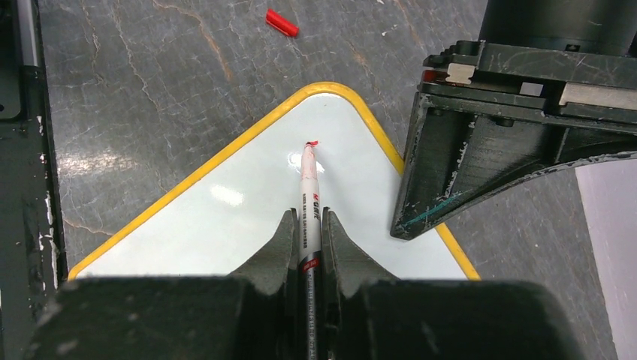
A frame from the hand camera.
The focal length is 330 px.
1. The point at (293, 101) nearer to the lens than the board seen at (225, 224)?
yes
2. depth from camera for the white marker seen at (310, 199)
It's about 0.143 m away.
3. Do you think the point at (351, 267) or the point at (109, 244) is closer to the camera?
The point at (351, 267), by the look of it.
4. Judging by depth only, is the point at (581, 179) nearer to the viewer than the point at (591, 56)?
no
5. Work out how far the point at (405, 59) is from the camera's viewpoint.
Close to 0.439 m.
